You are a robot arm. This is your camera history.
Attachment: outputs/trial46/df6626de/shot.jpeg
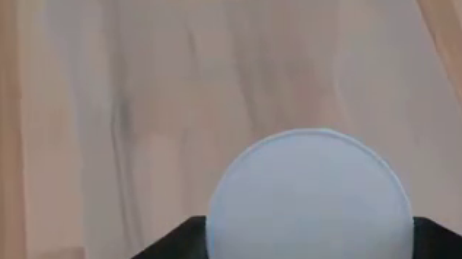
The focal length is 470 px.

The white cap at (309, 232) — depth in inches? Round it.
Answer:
4 inches.
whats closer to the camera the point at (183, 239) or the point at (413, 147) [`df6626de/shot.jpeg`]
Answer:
The point at (183, 239).
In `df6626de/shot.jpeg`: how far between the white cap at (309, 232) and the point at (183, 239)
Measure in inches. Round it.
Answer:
1 inch.
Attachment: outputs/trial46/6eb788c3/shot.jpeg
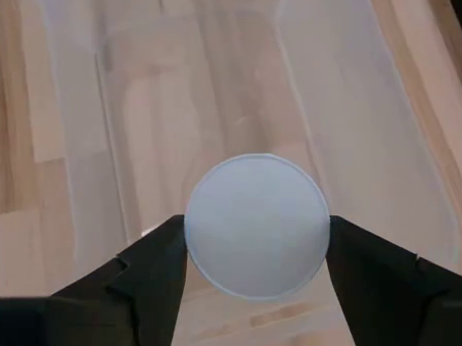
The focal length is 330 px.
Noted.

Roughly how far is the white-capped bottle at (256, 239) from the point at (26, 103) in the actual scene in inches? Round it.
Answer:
7 inches.
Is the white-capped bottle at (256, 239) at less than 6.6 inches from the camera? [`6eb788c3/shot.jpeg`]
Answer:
Yep.
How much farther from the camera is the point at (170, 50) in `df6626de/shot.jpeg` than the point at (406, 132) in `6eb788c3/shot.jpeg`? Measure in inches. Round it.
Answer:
2 inches.
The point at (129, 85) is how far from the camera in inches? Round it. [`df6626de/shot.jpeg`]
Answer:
10 inches.
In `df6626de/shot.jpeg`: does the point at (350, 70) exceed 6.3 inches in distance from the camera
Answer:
Yep.
